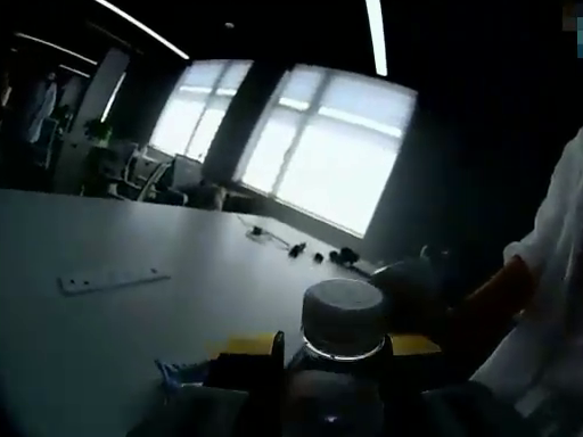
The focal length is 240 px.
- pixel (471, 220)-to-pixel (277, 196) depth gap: 102 centimeters
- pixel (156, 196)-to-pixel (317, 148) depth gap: 45 centimeters
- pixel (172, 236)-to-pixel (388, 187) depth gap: 141 centimeters
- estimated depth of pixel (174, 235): 83 centimeters
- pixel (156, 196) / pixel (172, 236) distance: 174 centimeters
